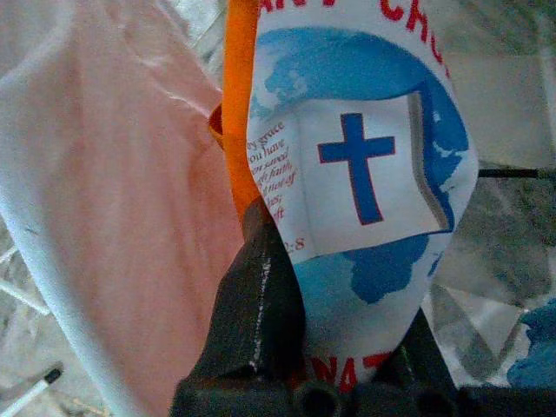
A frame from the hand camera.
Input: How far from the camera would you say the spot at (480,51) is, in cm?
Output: Estimated at 88.9 centimeters.
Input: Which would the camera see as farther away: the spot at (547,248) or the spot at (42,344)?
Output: The spot at (42,344) is the more distant one.
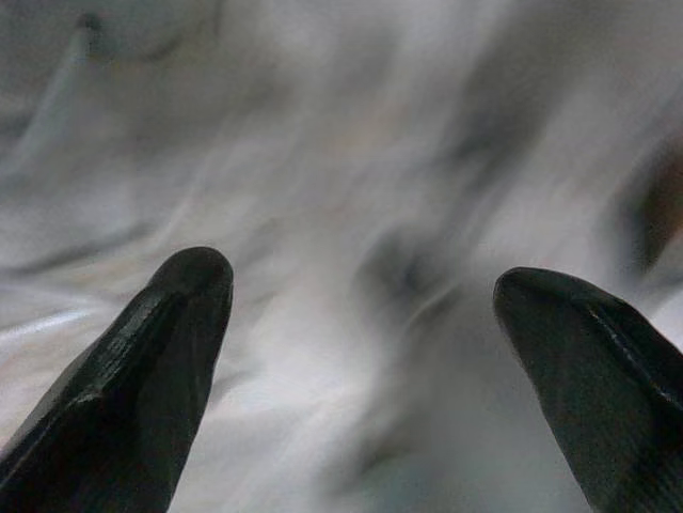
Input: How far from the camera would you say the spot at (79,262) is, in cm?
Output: Estimated at 82.8 centimeters.
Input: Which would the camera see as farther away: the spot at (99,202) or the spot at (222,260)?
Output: The spot at (99,202) is the more distant one.
